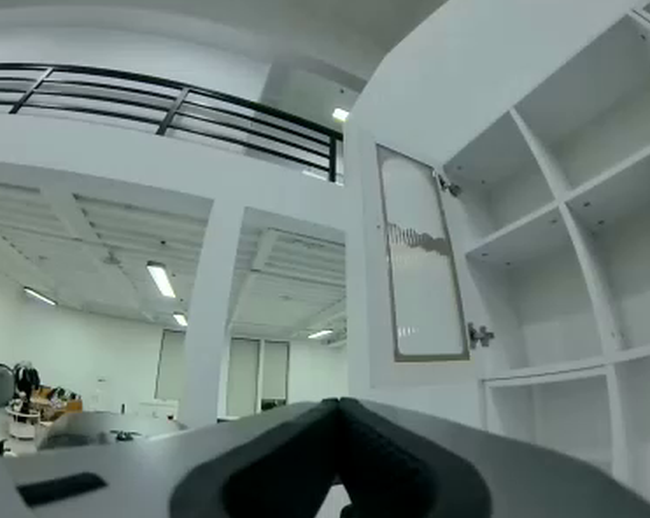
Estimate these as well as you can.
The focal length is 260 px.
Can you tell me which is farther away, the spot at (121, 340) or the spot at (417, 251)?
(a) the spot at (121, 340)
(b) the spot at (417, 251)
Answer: (a)
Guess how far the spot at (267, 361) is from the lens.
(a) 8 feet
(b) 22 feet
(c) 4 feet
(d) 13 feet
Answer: (b)
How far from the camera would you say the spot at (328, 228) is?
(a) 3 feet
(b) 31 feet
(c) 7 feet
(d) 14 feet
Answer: (c)
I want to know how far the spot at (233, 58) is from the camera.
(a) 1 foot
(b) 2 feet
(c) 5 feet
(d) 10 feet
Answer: (d)
